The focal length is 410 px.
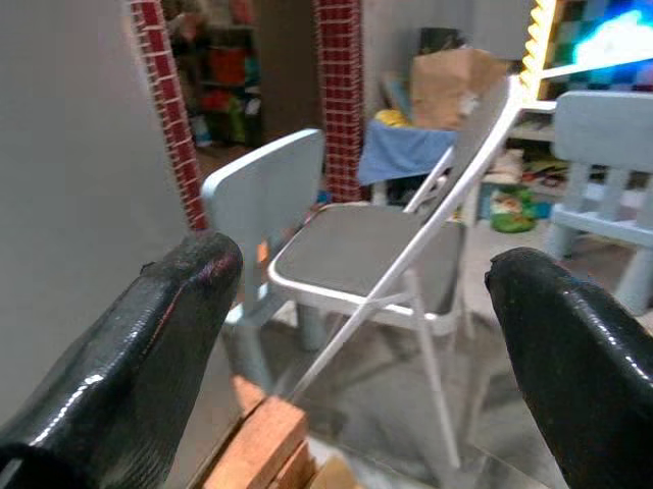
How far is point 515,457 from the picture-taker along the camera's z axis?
85.5cm

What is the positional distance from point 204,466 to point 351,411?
0.393m

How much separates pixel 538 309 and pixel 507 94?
0.614 metres

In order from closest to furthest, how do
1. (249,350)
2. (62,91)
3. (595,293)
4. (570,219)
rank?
1. (595,293)
2. (62,91)
3. (249,350)
4. (570,219)

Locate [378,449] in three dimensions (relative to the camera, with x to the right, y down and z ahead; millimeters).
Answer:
(109, 447, 886)

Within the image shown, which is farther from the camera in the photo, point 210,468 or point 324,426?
point 324,426

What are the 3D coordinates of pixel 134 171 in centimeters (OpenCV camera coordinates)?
(-21.7, -7.8, 46.5)

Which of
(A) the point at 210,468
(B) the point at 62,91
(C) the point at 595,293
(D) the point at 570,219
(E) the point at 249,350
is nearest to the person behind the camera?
(C) the point at 595,293

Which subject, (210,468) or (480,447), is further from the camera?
(480,447)

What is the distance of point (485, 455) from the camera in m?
0.863

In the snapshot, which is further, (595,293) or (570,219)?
(570,219)

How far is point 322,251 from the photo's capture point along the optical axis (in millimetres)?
856

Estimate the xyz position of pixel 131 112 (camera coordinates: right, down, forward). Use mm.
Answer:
(-214, -140, 450)

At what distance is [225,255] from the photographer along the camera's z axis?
9.6 centimetres

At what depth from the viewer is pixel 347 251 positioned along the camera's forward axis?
0.849 meters

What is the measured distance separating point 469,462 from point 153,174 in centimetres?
81.7

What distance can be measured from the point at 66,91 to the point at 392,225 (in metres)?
0.671

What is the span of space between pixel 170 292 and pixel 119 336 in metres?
0.011

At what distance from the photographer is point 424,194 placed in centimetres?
99.2

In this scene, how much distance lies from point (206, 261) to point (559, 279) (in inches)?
2.77

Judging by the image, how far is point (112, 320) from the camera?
6.5 cm

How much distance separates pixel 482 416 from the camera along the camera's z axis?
3.076 ft

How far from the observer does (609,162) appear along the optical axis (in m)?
1.040
